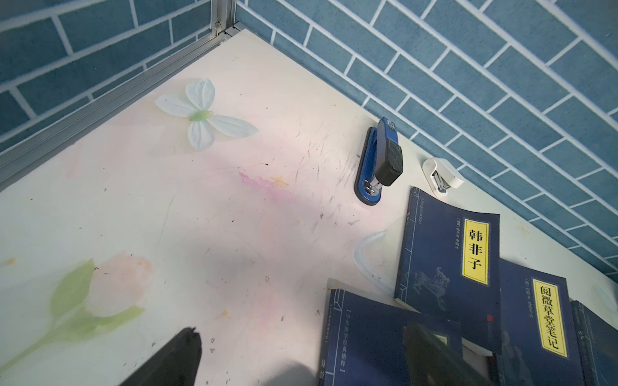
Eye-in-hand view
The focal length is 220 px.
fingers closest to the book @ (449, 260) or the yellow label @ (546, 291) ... book
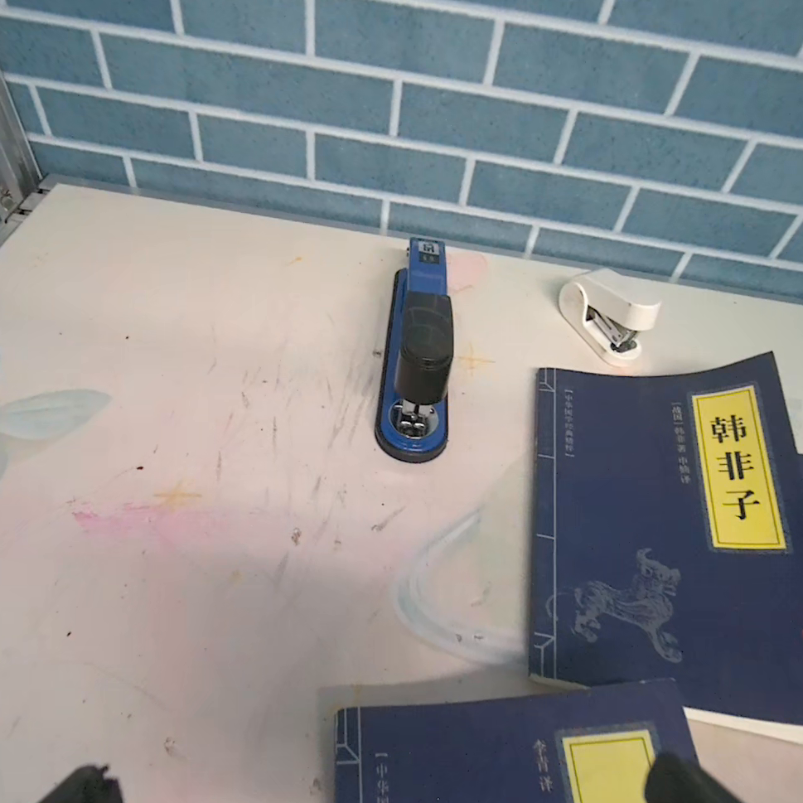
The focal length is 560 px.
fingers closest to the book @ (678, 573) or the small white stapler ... book
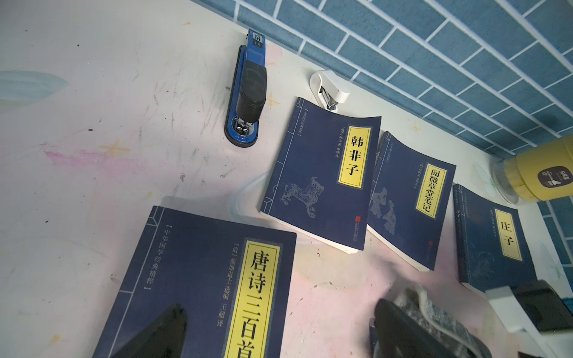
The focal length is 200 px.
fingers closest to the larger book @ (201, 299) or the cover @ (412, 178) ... larger book
